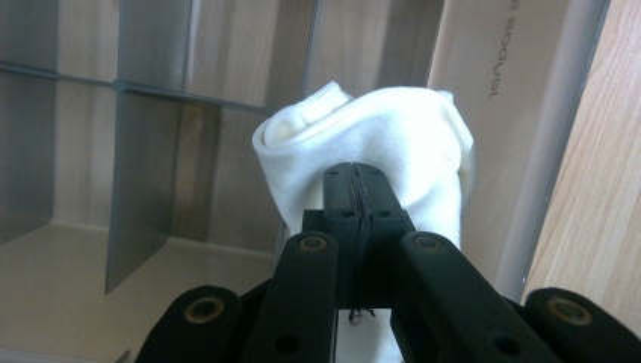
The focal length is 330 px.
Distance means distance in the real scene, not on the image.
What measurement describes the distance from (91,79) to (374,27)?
5.29 inches

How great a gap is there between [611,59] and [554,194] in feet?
0.221

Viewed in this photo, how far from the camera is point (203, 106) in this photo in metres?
0.155

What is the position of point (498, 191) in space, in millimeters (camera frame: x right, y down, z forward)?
(50, 3, 93)

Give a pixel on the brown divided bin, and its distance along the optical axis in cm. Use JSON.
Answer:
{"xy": [529, 152], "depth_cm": 8.2}

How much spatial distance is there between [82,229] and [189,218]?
54mm

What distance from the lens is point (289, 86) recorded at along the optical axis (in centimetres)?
15.4

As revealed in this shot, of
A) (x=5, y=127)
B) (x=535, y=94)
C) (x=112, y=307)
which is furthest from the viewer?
(x=5, y=127)

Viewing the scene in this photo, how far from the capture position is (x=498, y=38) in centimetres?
10.3

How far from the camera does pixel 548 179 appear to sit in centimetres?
8.2

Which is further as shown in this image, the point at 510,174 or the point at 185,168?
the point at 185,168

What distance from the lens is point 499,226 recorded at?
0.090 meters

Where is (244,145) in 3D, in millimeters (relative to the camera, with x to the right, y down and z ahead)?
(-37, -17, 159)

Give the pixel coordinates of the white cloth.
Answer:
(378, 142)

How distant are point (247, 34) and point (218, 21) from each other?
0.014 m

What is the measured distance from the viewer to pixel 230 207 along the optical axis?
0.539 feet

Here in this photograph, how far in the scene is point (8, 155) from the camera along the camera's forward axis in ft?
0.447

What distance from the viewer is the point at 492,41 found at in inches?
4.18

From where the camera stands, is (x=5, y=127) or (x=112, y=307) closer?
(x=112, y=307)
